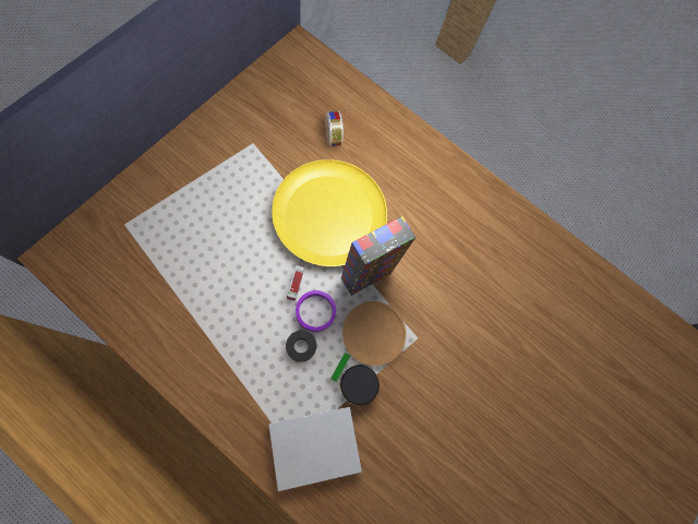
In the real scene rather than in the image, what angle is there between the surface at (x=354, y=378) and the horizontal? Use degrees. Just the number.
0
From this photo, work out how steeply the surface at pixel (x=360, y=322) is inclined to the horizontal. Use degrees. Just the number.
1
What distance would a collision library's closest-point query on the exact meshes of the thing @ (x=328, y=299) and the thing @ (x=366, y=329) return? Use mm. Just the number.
23
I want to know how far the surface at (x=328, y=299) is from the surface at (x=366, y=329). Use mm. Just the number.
112
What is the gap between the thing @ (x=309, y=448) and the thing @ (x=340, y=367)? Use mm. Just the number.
57
